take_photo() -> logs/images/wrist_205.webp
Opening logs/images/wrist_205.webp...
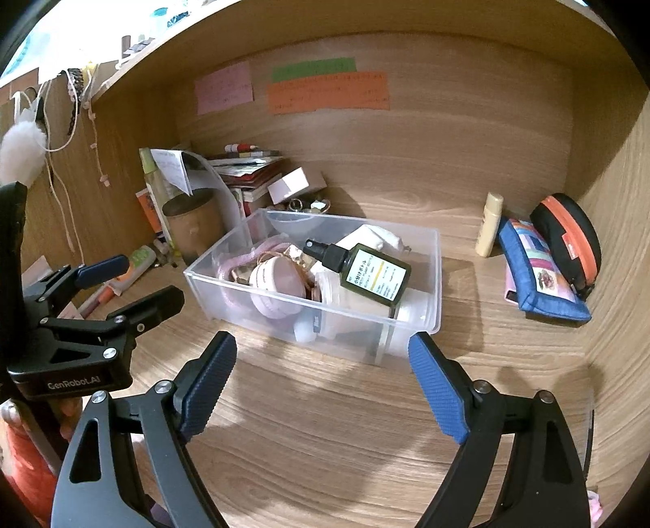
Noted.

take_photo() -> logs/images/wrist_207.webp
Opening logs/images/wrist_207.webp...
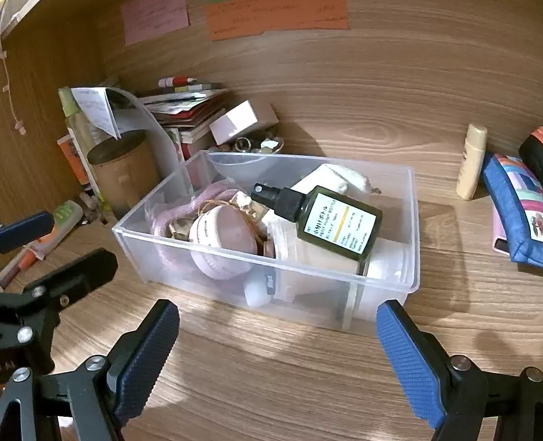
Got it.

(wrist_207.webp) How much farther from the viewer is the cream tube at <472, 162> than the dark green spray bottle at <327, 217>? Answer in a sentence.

From the viewpoint, the cream tube at <472, 162> is farther than the dark green spray bottle at <327, 217> by approximately 0.108 meters.

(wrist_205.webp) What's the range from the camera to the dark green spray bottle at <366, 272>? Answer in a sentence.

The dark green spray bottle at <366, 272> sits 0.197 meters from the camera.

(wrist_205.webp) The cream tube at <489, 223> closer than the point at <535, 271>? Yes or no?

No

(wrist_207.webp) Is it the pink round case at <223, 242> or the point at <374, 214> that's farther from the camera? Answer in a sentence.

Between the pink round case at <223, 242> and the point at <374, 214>, the more distant from the lens is the pink round case at <223, 242>.

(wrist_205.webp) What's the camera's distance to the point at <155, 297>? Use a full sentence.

The distance from the camera to the point at <155, 297> comes out to 0.123 meters.

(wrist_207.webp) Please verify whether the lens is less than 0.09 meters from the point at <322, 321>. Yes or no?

No

